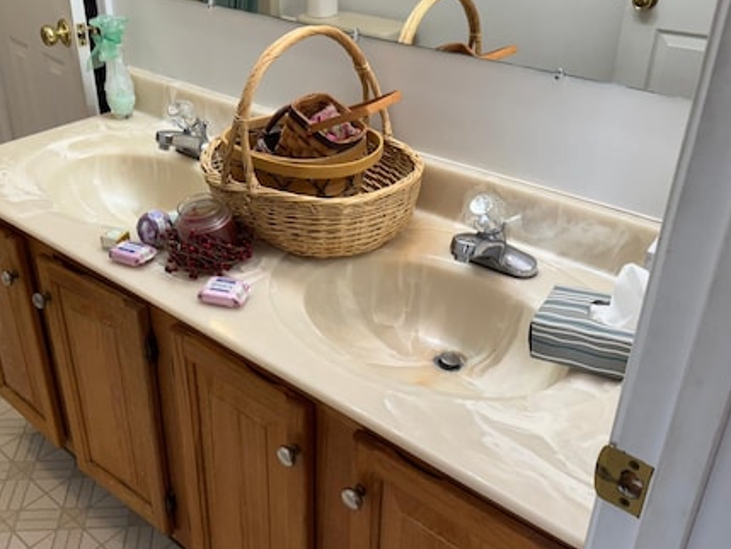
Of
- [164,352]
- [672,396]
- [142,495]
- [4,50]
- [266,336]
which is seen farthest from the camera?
[4,50]

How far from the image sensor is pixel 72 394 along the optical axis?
57.2 inches

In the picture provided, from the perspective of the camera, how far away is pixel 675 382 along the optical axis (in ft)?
1.73

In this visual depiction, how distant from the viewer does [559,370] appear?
1.01 m

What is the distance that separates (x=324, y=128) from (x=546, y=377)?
48 centimetres

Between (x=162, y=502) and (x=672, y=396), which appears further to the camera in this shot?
(x=162, y=502)

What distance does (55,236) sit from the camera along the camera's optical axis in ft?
4.03

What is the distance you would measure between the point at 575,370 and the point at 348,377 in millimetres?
277

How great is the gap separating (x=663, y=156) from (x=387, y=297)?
447 millimetres

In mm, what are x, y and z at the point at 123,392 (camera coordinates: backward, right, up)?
(-1320, -431, -211)

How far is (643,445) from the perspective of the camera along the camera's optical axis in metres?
0.57

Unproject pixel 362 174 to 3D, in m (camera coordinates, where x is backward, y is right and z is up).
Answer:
(-1.20, -0.01, 0.16)

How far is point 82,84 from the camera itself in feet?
5.71

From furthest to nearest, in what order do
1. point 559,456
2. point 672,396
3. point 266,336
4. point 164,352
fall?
point 164,352
point 266,336
point 559,456
point 672,396

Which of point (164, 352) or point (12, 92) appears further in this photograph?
point (12, 92)

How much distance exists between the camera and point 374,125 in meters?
1.40

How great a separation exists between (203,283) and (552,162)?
0.57 metres

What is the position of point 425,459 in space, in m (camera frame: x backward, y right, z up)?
(-0.83, 0.06, -0.20)

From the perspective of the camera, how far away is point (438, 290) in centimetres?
119

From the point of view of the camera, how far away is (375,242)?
1174 mm

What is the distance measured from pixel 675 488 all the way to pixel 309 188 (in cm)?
70

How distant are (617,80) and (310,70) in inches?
23.3

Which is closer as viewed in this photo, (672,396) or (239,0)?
(672,396)
